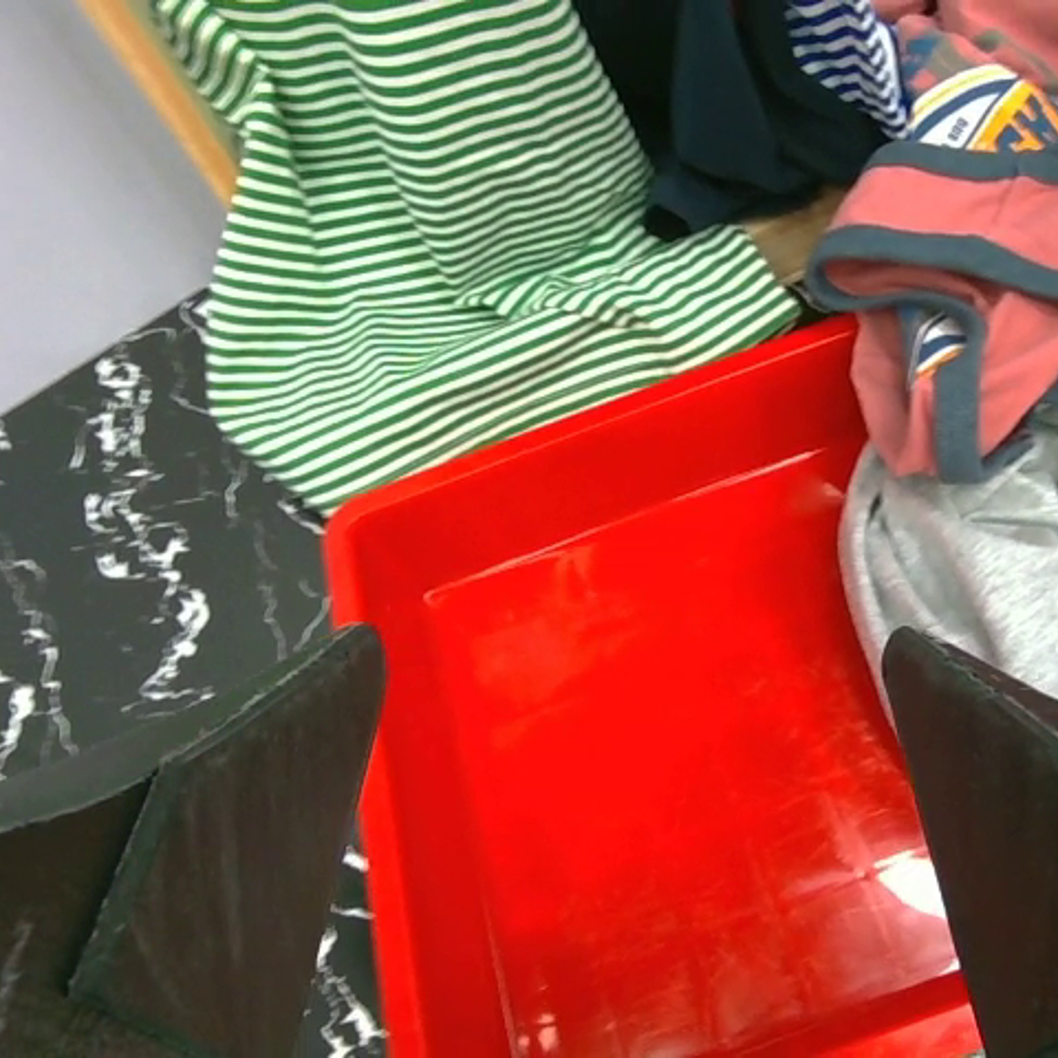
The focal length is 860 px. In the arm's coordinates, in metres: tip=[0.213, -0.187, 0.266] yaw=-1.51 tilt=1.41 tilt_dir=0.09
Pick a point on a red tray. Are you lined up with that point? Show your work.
Red tray: at (642, 832)
Going straight down, the gripper lands at: (756, 886)
Offset right in the image ~ -0.050 m
Offset up in the image ~ 0.024 m
Image right, in the arm's axes = (cos(yaw), sin(yaw)) = (cos(-1.51), sin(-1.51)) = (0.061, -0.998)
Image up, in the arm's axes = (-sin(yaw), cos(yaw)) = (0.998, 0.061)
Move = offset right * image right + offset up * image up = -0.050 * (0.061, -0.998) + 0.024 * (0.998, 0.061) = (0.021, 0.051) m
New position = tip + move = (0.213, -0.187) + (0.021, 0.051) = (0.234, -0.136) m
Length of the move = sqrt(0.021**2 + 0.051**2) = 0.055 m
Lined up (within 0.02 m)? 0.055 >= 0.02, so no
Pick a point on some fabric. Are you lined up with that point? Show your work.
Fabric: at (1043, 247)
Going straight down, the gripper lands at: (756, 886)
Offset right in the image ~ 0.140 m
Offset up in the image ~ 0.220 m
Image right, in the arm's axes = (cos(yaw), sin(yaw)) = (cos(-1.51), sin(-1.51)) = (0.061, -0.998)
Image up, in the arm's axes = (-sin(yaw), cos(yaw)) = (0.998, 0.061)
Move = offset right * image right + offset up * image up = 0.140 * (0.061, -0.998) + 0.220 * (0.998, 0.061) = (0.228, -0.126) m
New position = tip + move = (0.213, -0.187) + (0.228, -0.126) = (0.441, -0.313) m
Length of the move = sqrt(0.228**2 + (-0.126)**2) = 0.260 m
Lined up (within 0.02 m)? 0.260 >= 0.02, so no
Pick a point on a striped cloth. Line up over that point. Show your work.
Striped cloth: at (843, 45)
Going straight down, the gripper lands at: (756, 886)
Offset right in the image ~ 0.069 m
Offset up in the image ~ 0.317 m
Image right, in the arm's axes = (cos(yaw), sin(yaw)) = (cos(-1.51), sin(-1.51)) = (0.061, -0.998)
Image up, in the arm's axes = (-sin(yaw), cos(yaw)) = (0.998, 0.061)
Move = offset right * image right + offset up * image up = 0.069 * (0.061, -0.998) + 0.317 * (0.998, 0.061) = (0.321, -0.050) m
New position = tip + move = (0.213, -0.187) + (0.321, -0.050) = (0.534, -0.237) m
Length of the move = sqrt(0.321**2 + (-0.050)**2) = 0.325 m
Lined up before the move (within 0.02 m)? 0.325 >= 0.02, so no
